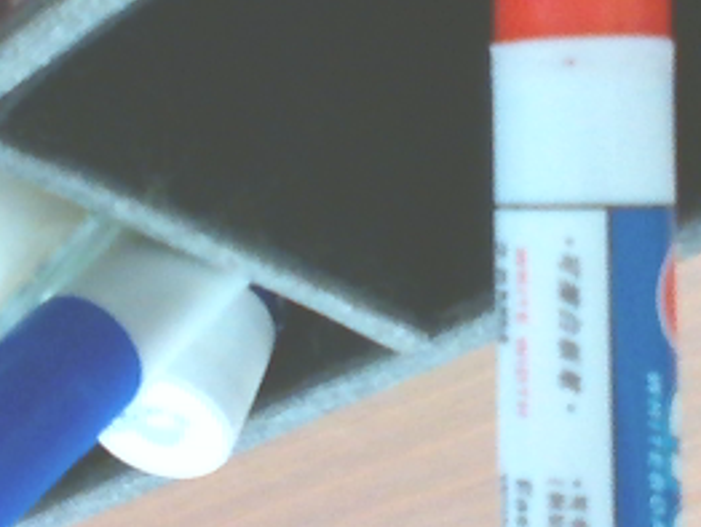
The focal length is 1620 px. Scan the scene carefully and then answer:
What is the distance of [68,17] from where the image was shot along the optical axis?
14.3 cm

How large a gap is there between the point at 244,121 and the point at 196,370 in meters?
0.03

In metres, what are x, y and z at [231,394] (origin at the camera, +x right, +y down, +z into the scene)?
(-0.015, 0.016, 0.202)

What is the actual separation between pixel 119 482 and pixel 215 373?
39 millimetres

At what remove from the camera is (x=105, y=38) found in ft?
0.58

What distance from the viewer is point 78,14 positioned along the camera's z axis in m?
0.14

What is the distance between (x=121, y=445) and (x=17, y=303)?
3.5 centimetres

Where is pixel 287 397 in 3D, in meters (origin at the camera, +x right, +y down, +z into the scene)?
(-0.008, 0.017, 0.212)

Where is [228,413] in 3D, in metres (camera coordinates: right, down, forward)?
(-0.015, 0.019, 0.201)

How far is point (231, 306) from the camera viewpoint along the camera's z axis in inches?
8.03

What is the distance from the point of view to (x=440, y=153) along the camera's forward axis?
0.703 ft

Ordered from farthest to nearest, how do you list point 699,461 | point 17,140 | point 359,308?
point 699,461 → point 359,308 → point 17,140

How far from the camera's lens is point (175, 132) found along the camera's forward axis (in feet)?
0.59

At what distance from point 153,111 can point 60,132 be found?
1.6cm

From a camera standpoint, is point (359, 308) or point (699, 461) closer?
point (359, 308)

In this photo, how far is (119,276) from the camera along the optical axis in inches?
6.96

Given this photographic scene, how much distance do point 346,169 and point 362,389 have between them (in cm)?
2.9

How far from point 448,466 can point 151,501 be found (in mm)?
71

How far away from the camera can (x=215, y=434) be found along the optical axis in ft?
0.66

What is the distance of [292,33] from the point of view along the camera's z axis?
204mm

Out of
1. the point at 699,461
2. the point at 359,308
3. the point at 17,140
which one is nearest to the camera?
the point at 17,140
